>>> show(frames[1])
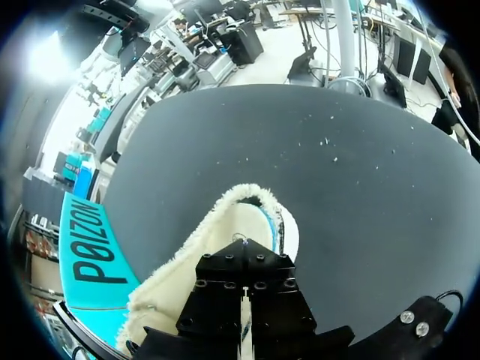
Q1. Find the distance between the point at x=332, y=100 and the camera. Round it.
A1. 17 cm.

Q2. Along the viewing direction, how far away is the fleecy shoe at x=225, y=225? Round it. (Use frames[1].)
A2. 12 cm.

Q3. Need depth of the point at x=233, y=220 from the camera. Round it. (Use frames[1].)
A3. 12 cm.

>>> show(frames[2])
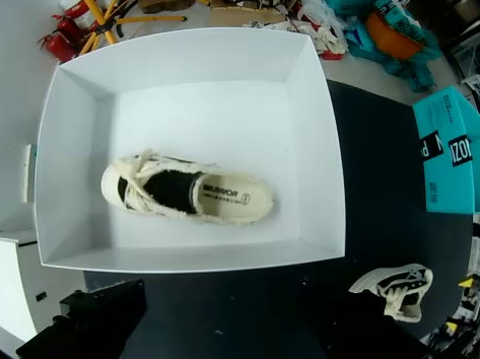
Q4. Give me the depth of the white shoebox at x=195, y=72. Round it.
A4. 33 cm.

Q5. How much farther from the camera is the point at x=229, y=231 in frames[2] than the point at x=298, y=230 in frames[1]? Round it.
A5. 20 cm.

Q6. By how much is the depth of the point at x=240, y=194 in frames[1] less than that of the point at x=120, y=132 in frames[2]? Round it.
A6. 21 cm.

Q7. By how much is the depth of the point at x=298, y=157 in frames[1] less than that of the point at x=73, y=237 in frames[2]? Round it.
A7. 9 cm.

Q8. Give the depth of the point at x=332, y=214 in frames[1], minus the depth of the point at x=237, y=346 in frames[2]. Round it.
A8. -18 cm.

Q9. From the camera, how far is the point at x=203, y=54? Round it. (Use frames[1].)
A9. 128 cm.

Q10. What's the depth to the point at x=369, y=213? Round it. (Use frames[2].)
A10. 37 cm.

